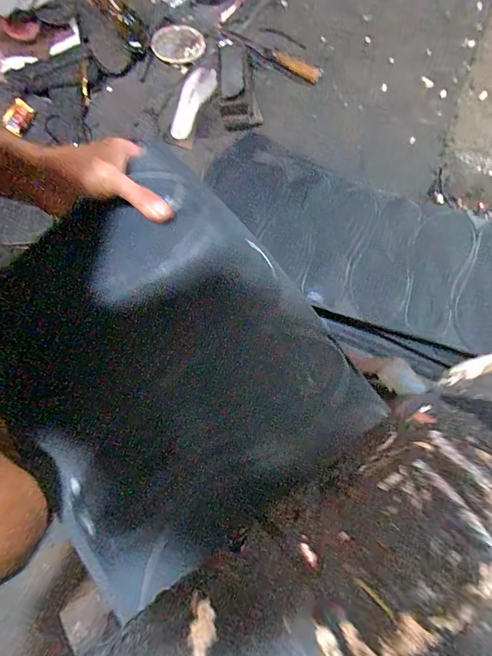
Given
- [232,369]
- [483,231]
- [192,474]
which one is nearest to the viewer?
[192,474]

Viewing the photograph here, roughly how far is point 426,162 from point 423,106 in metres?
0.136

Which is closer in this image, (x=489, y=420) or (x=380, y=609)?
(x=380, y=609)

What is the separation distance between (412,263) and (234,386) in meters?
0.530

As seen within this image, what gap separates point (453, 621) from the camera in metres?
0.150

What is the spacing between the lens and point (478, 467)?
0.586 ft

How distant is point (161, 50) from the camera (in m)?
0.888

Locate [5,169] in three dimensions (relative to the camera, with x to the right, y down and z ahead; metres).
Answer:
(-0.218, -0.144, 0.327)

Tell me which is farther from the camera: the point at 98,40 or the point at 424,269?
the point at 98,40

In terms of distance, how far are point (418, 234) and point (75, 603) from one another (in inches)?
29.41

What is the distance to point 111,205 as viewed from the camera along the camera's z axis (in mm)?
330

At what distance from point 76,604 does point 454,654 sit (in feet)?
1.102

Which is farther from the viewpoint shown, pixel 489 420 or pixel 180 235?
pixel 180 235

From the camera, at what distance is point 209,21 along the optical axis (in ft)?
2.997

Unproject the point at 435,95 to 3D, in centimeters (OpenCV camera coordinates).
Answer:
(46.1, -56.6, 87.4)

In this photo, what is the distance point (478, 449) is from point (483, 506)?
0.029m

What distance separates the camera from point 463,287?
654 millimetres

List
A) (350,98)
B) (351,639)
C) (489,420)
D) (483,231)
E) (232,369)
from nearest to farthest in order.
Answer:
(351,639) < (489,420) < (232,369) < (483,231) < (350,98)

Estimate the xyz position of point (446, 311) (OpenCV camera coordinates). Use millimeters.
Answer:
(377, -31, 676)

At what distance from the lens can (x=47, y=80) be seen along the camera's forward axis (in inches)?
35.46

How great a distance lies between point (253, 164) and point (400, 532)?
86.6cm

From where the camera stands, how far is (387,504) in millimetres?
181

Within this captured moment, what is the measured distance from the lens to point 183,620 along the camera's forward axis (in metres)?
0.174
